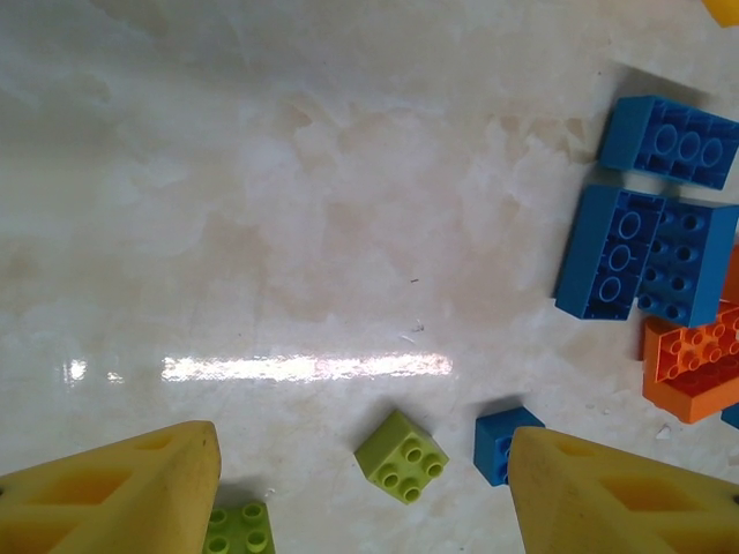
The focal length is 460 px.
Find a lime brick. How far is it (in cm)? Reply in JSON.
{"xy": [401, 456], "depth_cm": 21.4}
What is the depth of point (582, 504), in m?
0.065
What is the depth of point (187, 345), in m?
0.185
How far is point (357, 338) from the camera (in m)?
0.209
